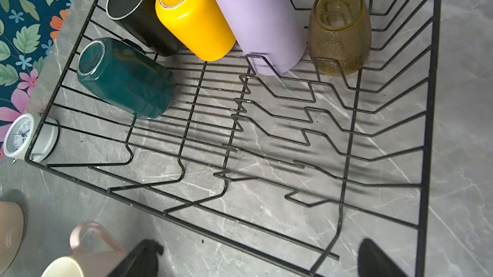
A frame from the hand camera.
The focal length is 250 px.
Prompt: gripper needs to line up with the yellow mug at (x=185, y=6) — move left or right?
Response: left

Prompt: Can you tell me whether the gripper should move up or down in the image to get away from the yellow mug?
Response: down

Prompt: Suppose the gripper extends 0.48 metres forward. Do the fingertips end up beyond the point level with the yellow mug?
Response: Yes

